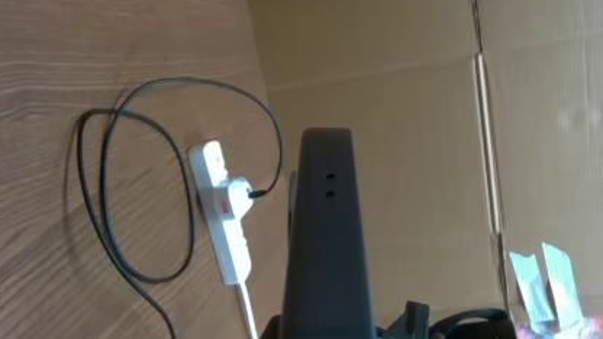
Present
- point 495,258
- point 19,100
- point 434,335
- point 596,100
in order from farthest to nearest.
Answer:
point 495,258, point 596,100, point 19,100, point 434,335

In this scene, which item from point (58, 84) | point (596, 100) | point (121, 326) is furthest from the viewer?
point (596, 100)

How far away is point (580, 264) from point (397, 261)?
391 mm

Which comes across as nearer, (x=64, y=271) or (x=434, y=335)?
(x=434, y=335)

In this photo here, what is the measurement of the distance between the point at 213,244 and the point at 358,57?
0.500 metres

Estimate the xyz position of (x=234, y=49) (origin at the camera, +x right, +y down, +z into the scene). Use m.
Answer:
(-0.121, -0.218, 0.867)

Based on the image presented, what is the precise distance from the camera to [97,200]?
1.500 feet

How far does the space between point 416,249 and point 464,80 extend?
38.3 cm

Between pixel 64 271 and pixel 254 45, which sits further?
pixel 254 45

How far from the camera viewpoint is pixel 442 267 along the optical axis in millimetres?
1038

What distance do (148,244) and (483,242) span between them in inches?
29.30

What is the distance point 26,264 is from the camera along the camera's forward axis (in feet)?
1.211

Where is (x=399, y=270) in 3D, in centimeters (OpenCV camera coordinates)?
(22.5, 23.0, 106.3)

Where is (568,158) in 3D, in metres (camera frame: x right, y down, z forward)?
(0.544, -0.022, 0.924)

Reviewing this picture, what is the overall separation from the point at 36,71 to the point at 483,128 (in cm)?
79.7

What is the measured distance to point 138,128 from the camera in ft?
1.776

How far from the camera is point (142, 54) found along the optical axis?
1.873ft

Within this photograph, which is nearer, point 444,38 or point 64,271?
point 64,271

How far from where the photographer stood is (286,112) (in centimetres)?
102.8

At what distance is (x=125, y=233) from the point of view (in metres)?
0.490

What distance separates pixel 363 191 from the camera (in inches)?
40.61

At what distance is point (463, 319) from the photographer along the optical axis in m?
0.284

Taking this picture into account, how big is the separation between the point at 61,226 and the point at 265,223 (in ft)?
1.667
